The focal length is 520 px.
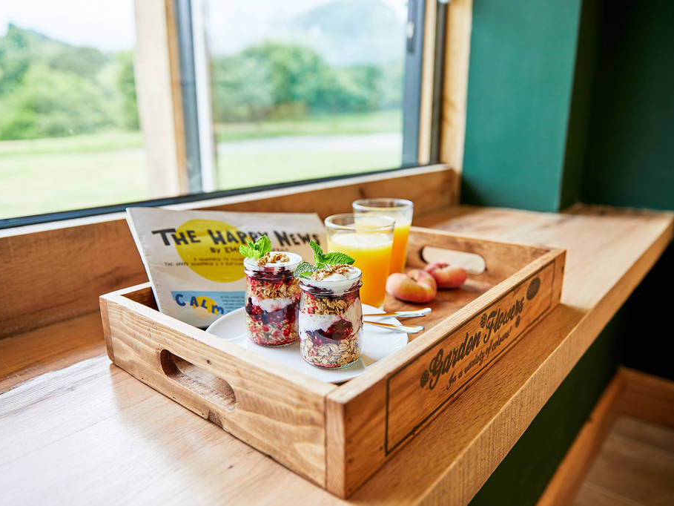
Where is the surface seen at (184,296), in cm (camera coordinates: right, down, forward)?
(-23, 6, 76)

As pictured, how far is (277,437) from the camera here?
1.63 feet

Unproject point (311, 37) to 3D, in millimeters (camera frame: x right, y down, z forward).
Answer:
(-538, -4459, 10688)

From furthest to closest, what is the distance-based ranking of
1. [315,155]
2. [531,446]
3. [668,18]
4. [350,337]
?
1. [315,155]
2. [668,18]
3. [531,446]
4. [350,337]

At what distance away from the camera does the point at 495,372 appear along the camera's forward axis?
2.22 ft

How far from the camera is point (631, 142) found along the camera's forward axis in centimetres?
178

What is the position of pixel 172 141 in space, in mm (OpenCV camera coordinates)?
(-504, -342, 1575)

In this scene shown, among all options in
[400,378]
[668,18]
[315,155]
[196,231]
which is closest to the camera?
[400,378]

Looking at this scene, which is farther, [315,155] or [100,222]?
[315,155]

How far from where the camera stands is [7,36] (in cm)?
114

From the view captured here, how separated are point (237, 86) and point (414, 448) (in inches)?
447

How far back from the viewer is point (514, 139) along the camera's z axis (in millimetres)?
1769

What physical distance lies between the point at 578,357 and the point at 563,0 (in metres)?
1.22

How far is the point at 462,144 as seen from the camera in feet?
6.25

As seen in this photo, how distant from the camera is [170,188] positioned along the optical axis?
165 centimetres

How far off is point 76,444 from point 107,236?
46cm

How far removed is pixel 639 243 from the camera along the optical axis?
4.50 ft

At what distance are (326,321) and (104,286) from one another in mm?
518

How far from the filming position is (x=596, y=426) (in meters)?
1.82

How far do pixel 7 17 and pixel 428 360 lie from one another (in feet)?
3.76

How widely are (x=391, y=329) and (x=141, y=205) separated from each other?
2.04 ft

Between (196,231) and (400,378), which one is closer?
(400,378)

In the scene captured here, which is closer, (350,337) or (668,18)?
(350,337)
